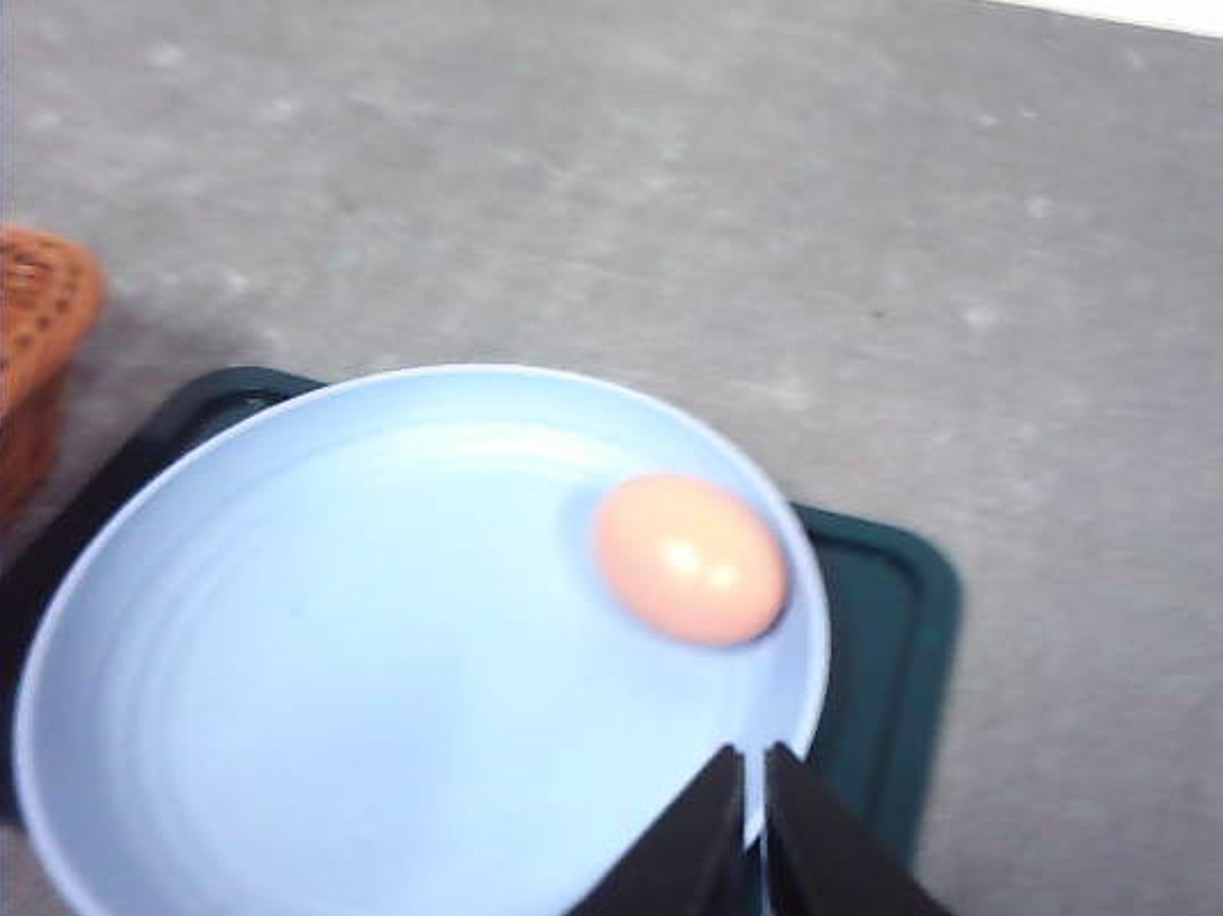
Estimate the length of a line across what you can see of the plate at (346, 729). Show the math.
Real size: about 19.6 cm
Edges: (71, 906), (724, 441)
Size in the image = sqrt((724 - 71)^2 + (906 - 441)^2) = 802 px
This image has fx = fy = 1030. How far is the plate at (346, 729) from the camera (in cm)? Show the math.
Distance from the camera = focal length * real size / size in the image = 1030 * 19.6 / 802 = 25.2 cm
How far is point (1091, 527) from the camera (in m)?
0.341
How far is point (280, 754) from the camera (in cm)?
27.1
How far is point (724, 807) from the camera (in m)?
0.104
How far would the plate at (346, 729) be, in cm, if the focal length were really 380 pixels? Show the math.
Distance from the camera = focal length * real size / size in the image = 380 * 19.6 / 802 = 9.3 cm
